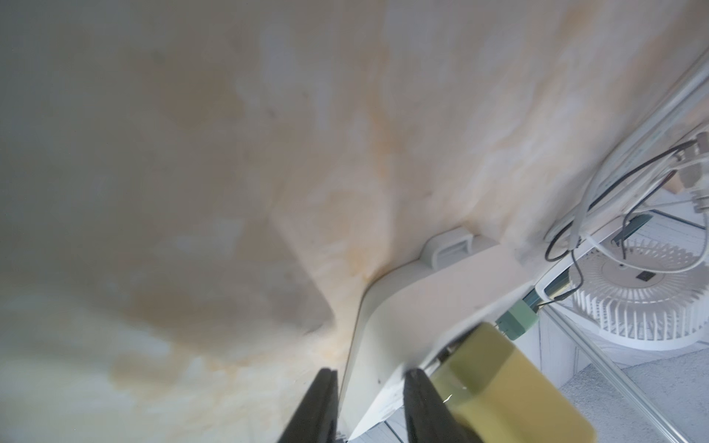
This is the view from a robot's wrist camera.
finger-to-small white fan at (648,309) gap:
38.7 cm
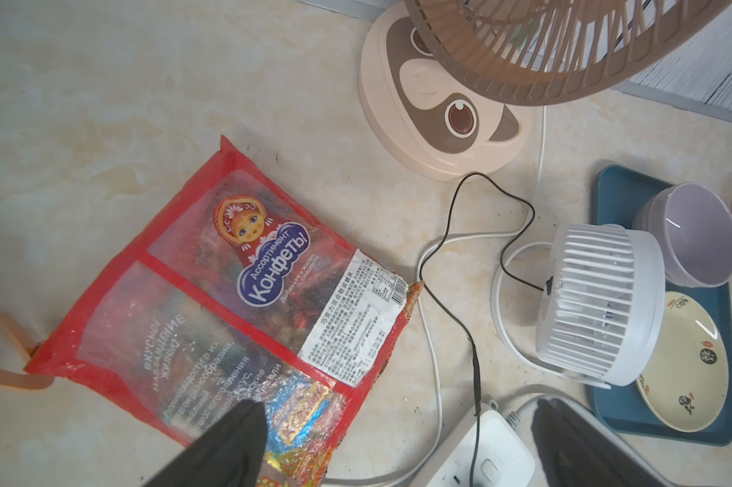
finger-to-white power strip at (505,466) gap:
24.9 cm
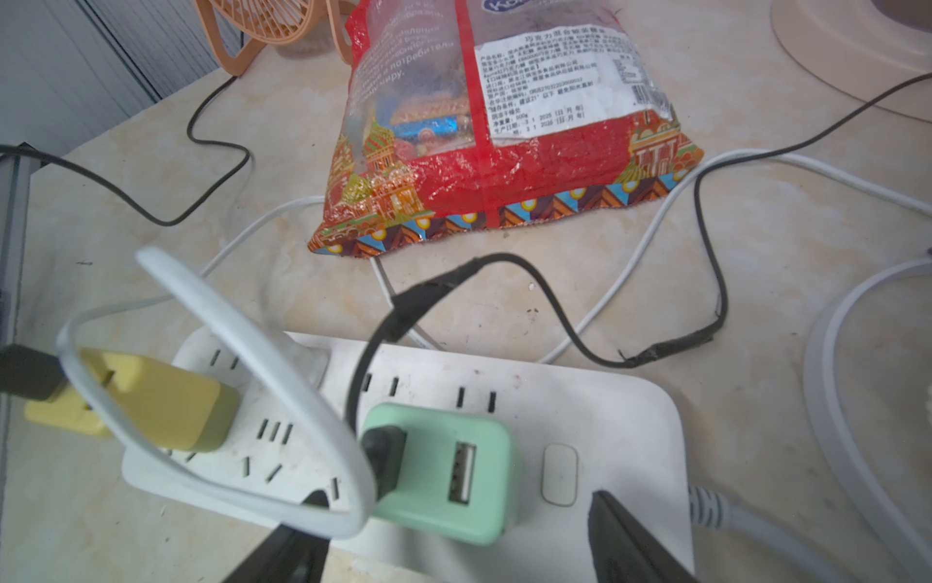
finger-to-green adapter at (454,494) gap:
2.2 cm
